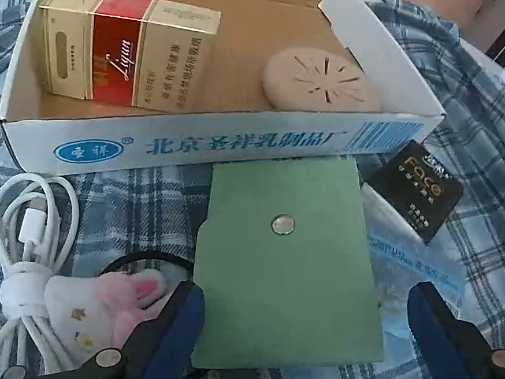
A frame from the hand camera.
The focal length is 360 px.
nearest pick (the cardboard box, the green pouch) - The green pouch.
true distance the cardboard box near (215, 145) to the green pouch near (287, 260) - 2.6 inches.
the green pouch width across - 2.6 inches.
